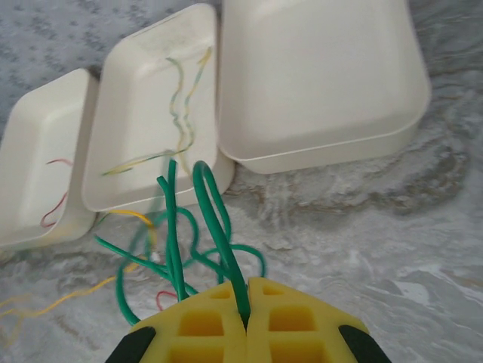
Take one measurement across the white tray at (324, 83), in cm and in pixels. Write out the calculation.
Physical size ≈ 26.6 cm
Opposite edges: (220, 86), (429, 86)
Size in the image = 429 − 220 = 209 px
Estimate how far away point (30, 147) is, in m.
0.702
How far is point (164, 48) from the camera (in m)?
0.610
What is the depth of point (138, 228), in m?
0.507
